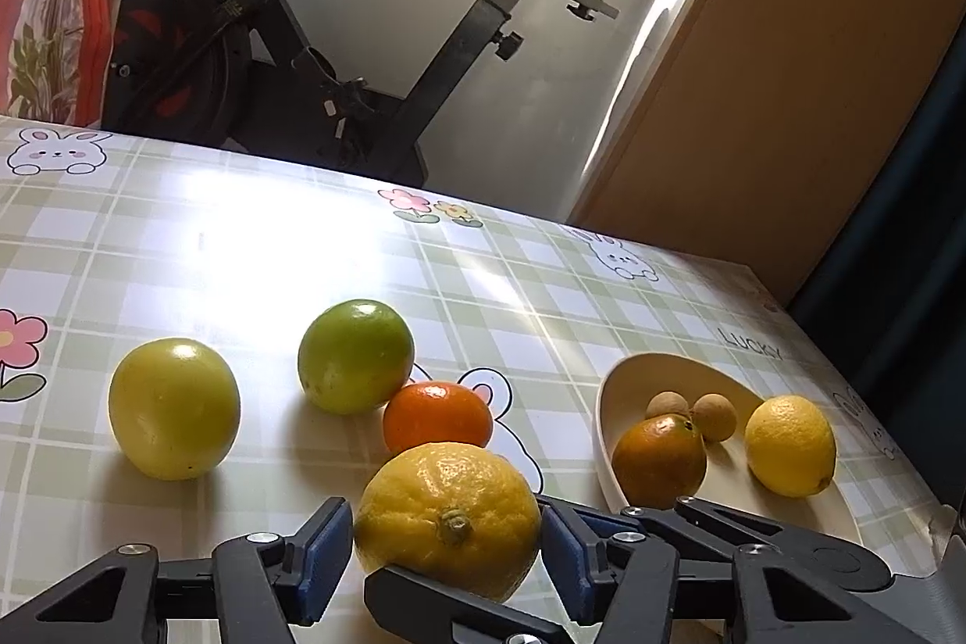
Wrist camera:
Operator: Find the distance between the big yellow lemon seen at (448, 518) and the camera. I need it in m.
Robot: ~0.139 m.
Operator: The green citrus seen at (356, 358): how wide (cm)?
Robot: ~4.6 cm.
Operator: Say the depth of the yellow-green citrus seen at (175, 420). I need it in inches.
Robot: ~6.6 in.
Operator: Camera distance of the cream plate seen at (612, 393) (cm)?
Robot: ~29.0 cm.
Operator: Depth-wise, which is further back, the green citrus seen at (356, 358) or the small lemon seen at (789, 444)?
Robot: The small lemon.
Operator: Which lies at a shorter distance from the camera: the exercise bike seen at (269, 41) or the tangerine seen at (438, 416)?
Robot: The tangerine.
